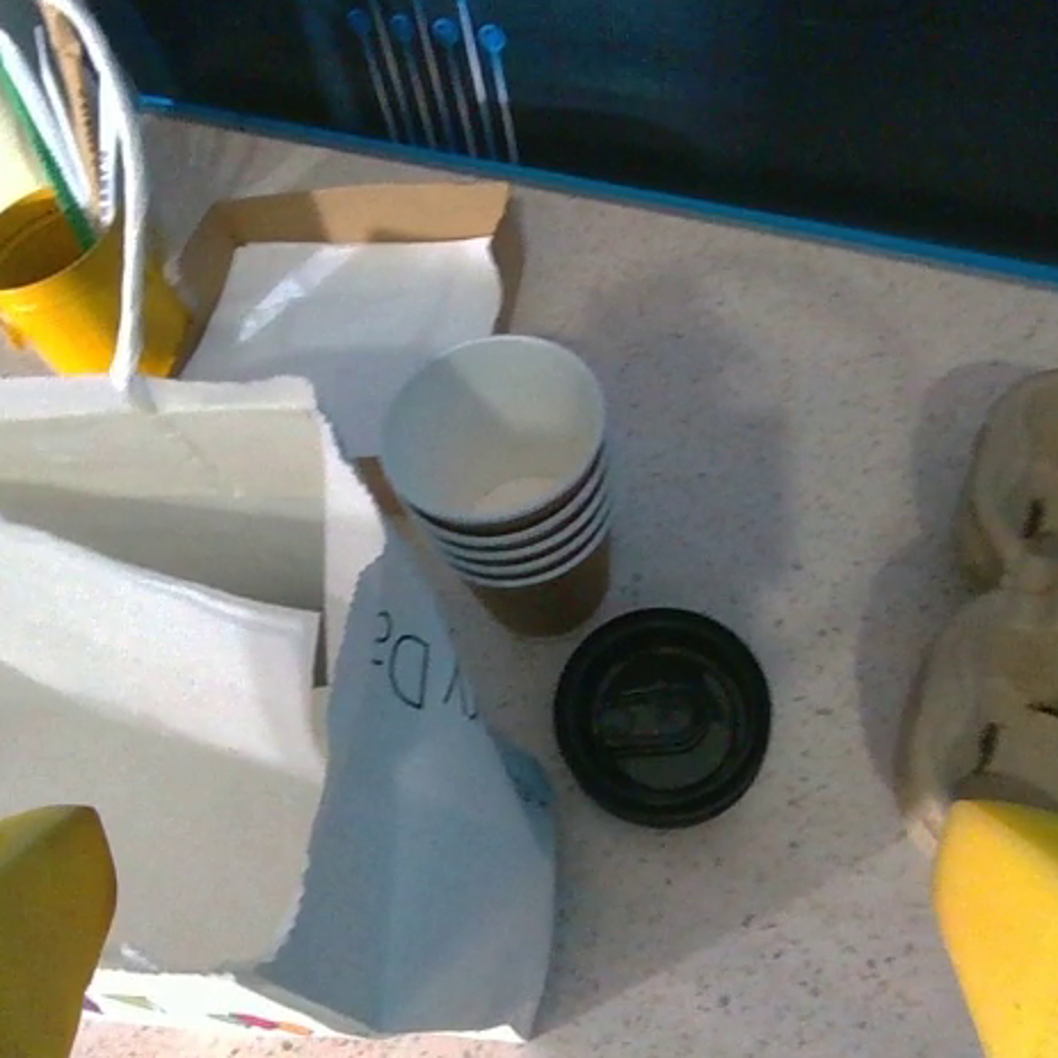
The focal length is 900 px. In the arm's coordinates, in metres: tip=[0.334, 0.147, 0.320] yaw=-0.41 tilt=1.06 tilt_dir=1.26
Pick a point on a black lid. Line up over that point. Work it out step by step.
Black lid: at (663, 704)
Where the gripper would land: (662, 1042)
Offset right in the image ≈ 0.015 m
Offset up in the image ≈ 0.126 m
Image right, in the arm's axes = (cos(yaw), sin(yaw)) = (cos(-0.41), sin(-0.41)) = (0.917, -0.399)
Image up, in the arm's axes = (-sin(yaw), cos(yaw)) = (0.399, 0.917)
Move = offset right * image right + offset up * image up = 0.015 * (0.917, -0.399) + 0.126 * (0.399, 0.917) = (0.064, 0.110) m
Target = tip + move = (0.334, 0.147) + (0.064, 0.110) = (0.398, 0.257) m
Length of the move = sqrt(0.064^2 + 0.110^2) = 0.127 m
Lined up before moving (within 0.02 m)? 0.127 >= 0.02, so no
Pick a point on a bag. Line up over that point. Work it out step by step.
Bag: at (58, 590)
Where the gripper would land: (662, 1042)
Offset right in the image ≈ -0.129 m
Offset up in the image ≈ 0.086 m
Image right, in the arm's axes = (cos(yaw), sin(yaw)) = (cos(-0.41), sin(-0.41)) = (0.917, -0.399)
Image up, in the arm's axes = (-sin(yaw), cos(yaw)) = (0.399, 0.917)
Move = offset right * image right + offset up * image up = -0.129 * (0.917, -0.399) + 0.086 * (0.399, 0.917) = (-0.084, 0.130) m
Target = tip + move = (0.334, 0.147) + (-0.084, 0.130) = (0.250, 0.277) m
Length of the move = sqrt((-0.084)^2 + 0.130^2) = 0.155 m
Lined up before moving (within 0.02 m)? 0.155 >= 0.02, so no
